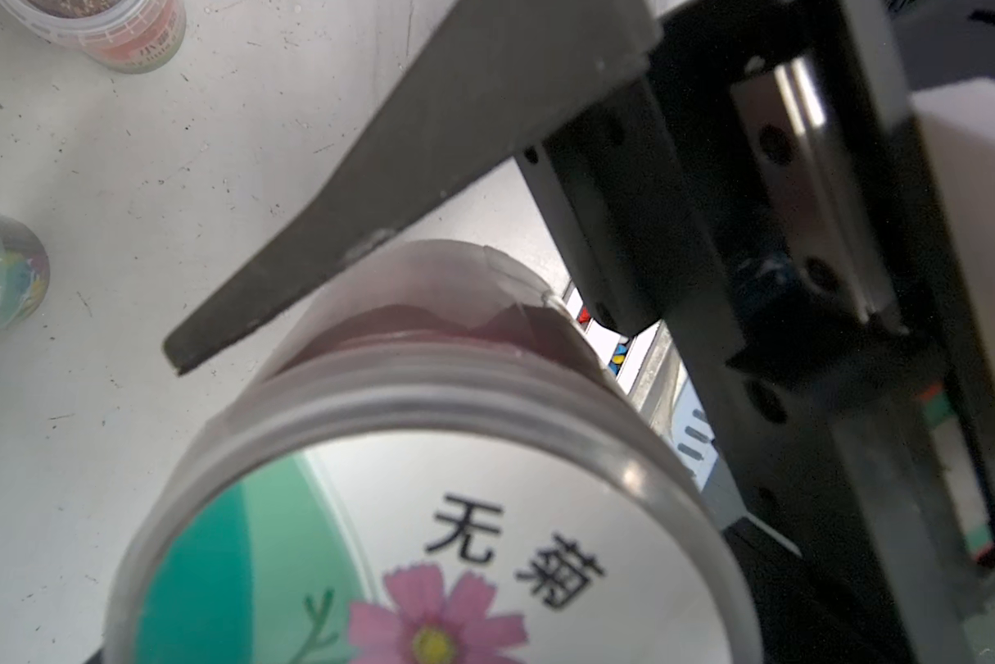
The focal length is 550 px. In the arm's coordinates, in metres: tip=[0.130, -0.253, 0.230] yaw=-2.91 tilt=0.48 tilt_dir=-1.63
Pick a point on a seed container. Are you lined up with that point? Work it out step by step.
Seed container: at (428, 596)
Going straight down, the gripper lands at: (433, 628)
Offset right in the picture ≈ -0.005 m
Offset up in the picture ≈ 0.020 m
Picture right, in the arm's axes = (cos(yaw), sin(yaw)) = (cos(-2.91), sin(-2.91)) = (-0.973, -0.230)
Picture up, in the arm's axes = (-sin(yaw), cos(yaw)) = (0.230, -0.973)
Move = offset right · picture right + offset up · picture up = -0.005 · (-0.973, -0.230) + 0.020 · (0.230, -0.973) = (0.009, -0.018) m
New position = tip + move = (0.130, -0.253) + (0.009, -0.018) = (0.139, -0.271) m
Distance to move = √(0.009² + (-0.018)²) = 0.02012 m
Lined up (within 0.02 m)? 0.02012 ≥ 0.02, so no
